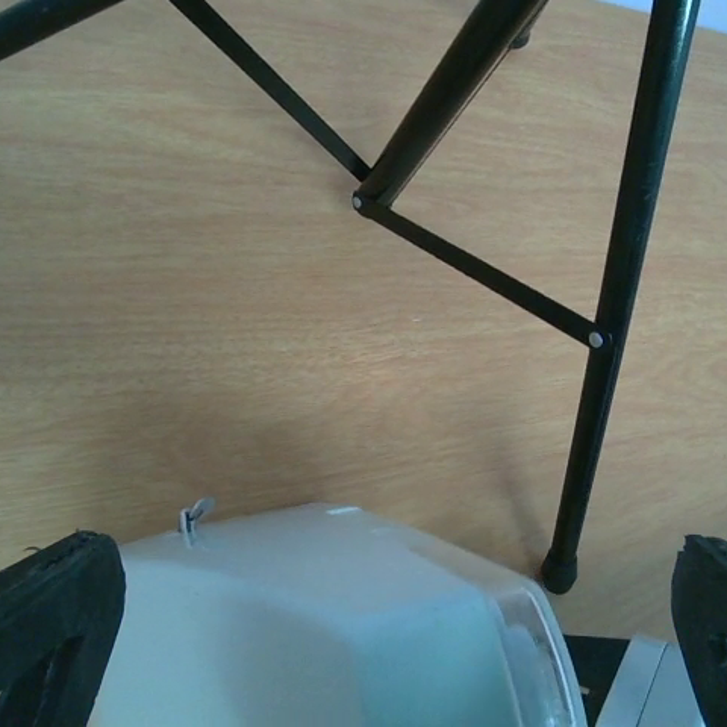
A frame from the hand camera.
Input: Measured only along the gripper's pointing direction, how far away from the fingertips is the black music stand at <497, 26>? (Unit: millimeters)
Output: 179
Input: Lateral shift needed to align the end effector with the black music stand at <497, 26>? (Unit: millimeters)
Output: 35 right
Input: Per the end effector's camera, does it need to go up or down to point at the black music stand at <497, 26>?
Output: up
